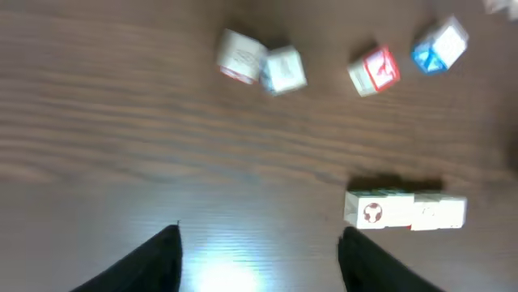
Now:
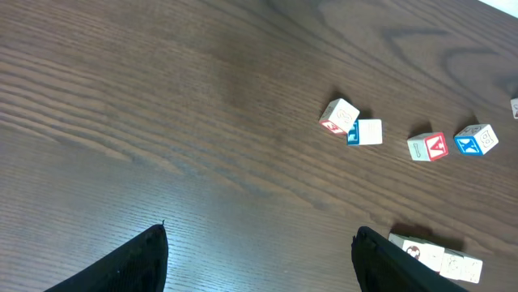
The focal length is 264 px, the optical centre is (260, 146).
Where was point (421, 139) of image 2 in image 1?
[361, 66]
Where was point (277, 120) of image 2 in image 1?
[166, 84]
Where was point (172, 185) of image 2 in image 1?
[51, 195]
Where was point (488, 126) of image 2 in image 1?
[450, 25]
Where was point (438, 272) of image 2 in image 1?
[409, 226]
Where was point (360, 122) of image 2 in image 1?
[269, 60]
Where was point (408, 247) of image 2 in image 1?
[365, 206]
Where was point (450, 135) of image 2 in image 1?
[405, 51]
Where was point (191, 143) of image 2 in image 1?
[60, 138]
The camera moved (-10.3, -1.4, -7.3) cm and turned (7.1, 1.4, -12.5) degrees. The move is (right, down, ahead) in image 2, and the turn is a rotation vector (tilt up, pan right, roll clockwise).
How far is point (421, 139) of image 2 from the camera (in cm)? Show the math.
In image 1: (361, 66)
Lens distortion: small
With the camera's turn undone = (361, 66) rotated by (-7.1, -1.4, 12.5) degrees = (362, 123)
Disparity in x = 362 - 421 = -59 px
Pixels from centre = 362 - 260 = 102 px
Depth = (focal length * move right - pixels from centre * move ahead) / disparity = (264 * (-10.3) - 102 * (-7.3)) / (-59) = (-2719.2 - (-744.6)) / (-59) = -1974.6 / (-59) = 33.5 cm
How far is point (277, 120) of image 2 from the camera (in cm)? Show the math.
In image 1: (166, 84)
Lens distortion: small
With the camera's turn undone = (166, 84) rotated by (-7.1, -1.4, 12.5) degrees = (173, 98)
Disparity in x = 173 - 277 = -104 px
Pixels from centre = 173 - 260 = -87 px
Depth = (focal length * move right - pixels from centre * move ahead) / disparity = (264 * (-10.3) - (-87) * (-7.3)) / (-104) = (-2719.2 - 635.1) / (-104) = -3354.3 / (-104) = 32.3 cm
